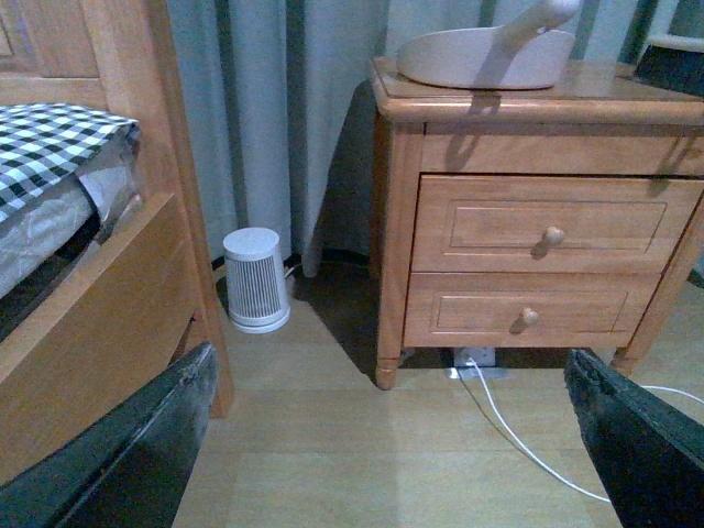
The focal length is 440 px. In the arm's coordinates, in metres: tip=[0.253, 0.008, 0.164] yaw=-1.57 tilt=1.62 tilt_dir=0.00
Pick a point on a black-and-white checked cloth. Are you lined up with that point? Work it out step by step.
Black-and-white checked cloth: at (47, 140)
Going straight down, the gripper lands: below the image
Error right in the image ≈ -0.263 m
Error up in the image ≈ 0.298 m
Image right, in the arm's axes = (cos(yaw), sin(yaw)) = (cos(-1.57), sin(-1.57)) = (0.001, -1.000)
Image up, in the arm's axes = (-sin(yaw), cos(yaw)) = (1.000, 0.001)
Move = error right · image right + error up · image up = -0.263 · (0.001, -1.000) + 0.298 · (1.000, 0.001) = (0.298, 0.263) m
Goal = tip + move = (0.253, 0.008) + (0.298, 0.263) = (0.551, 0.271) m
Length of the move = √(0.298² + 0.263²) = 0.397 m
Lined up (within 0.02 m)? 0.397 ≥ 0.02, so no
